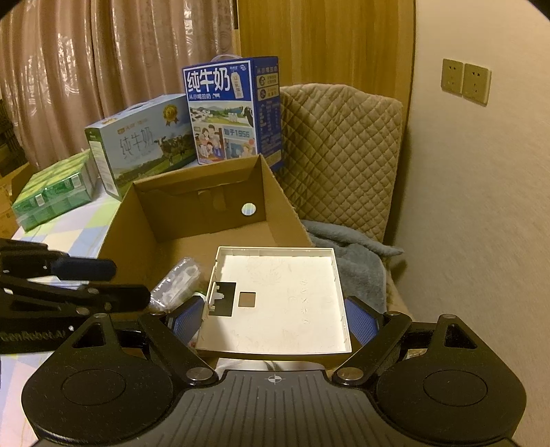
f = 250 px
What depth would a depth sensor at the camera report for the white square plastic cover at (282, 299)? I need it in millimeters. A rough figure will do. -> 151 mm
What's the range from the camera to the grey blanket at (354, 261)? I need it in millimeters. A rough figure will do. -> 693 mm
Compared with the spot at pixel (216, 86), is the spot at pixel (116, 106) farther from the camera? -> Yes
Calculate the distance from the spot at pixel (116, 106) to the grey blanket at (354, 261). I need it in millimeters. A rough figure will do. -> 1525 mm
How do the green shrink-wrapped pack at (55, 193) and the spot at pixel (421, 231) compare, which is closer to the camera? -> The green shrink-wrapped pack at (55, 193)
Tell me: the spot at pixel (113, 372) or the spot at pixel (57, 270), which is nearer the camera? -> The spot at pixel (113, 372)
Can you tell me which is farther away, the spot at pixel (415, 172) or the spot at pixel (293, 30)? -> The spot at pixel (415, 172)
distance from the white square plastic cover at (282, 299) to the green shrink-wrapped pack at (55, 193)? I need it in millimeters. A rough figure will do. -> 710 mm
